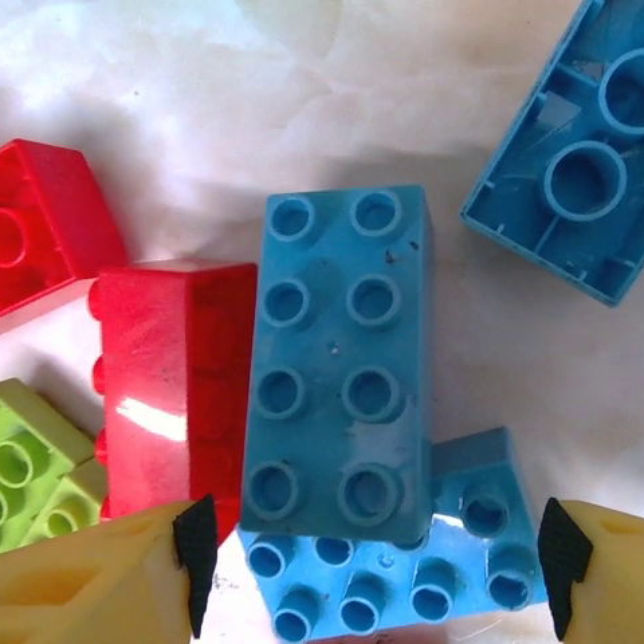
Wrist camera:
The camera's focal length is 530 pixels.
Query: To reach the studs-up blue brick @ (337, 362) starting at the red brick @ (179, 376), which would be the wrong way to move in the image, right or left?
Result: Left.
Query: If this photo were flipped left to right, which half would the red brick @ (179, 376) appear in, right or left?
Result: Right.
